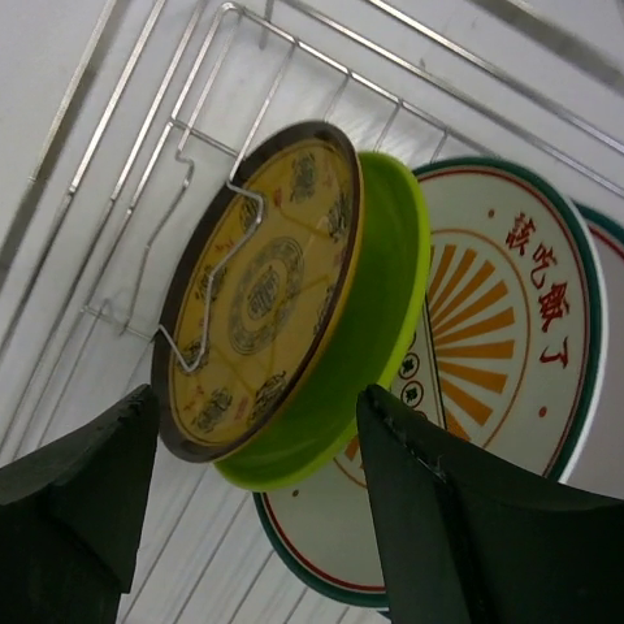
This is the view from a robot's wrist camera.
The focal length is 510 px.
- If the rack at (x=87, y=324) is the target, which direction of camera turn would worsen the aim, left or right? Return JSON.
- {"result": "right"}
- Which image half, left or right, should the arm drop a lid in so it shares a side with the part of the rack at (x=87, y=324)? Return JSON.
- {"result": "left"}
